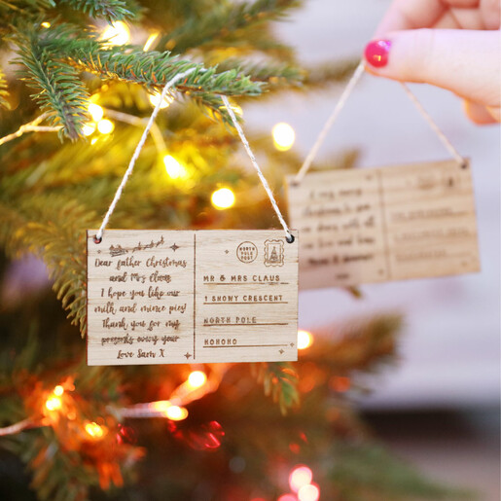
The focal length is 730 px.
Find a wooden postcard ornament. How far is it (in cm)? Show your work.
Location: (192, 290)
Opposite edges: (87, 290), (297, 287)
Size in pixels = sqrt((297 - 87)^2 + (290 - 287)^2) = 210 px
Physical size: about 9.6 cm
Depth = focal length * physical size / size in pixels = 730 * 9.6 / 210 = 33.4 cm
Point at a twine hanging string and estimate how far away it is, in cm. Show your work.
Location: (139, 151)
Opposite edges: (94, 240), (190, 69)
Size in pixels = sqrt((190 - 94)^2 + (240 - 69)^2) = 196 px
Physical size: about 8.7 cm
Depth = focal length * physical size / size in pixels = 730 * 8.7 / 196 = 32.4 cm
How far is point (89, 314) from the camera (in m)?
0.325
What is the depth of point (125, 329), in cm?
32.8
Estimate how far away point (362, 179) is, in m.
0.419
